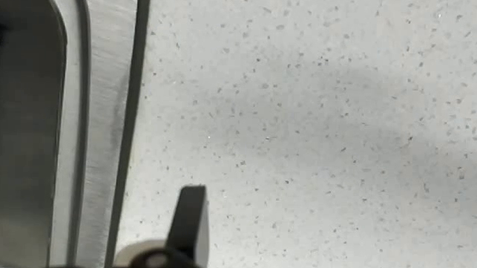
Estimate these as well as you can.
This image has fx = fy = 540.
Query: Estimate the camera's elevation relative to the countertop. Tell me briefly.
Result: The camera is at 29.5 centimetres.
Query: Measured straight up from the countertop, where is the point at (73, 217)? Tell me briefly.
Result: It's 0.0 centimetres up.
